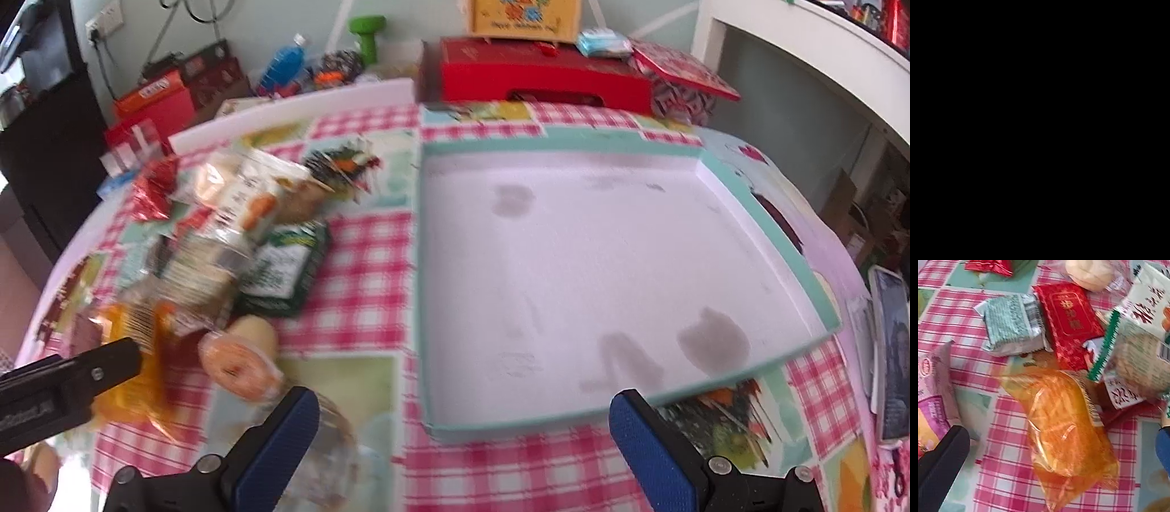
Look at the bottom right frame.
* **proximity winner the red packet at (x=1069, y=322) vs the orange packet at (x=1065, y=426):** The orange packet.
* **closer to camera (the bun at (x=1091, y=267) vs the cracker pack at (x=1144, y=362)):** The cracker pack.
* **camera depth of the purple packet at (x=928, y=394):** 6 inches.
* **width across the grey-green pack at (x=1011, y=324):** 2 inches.
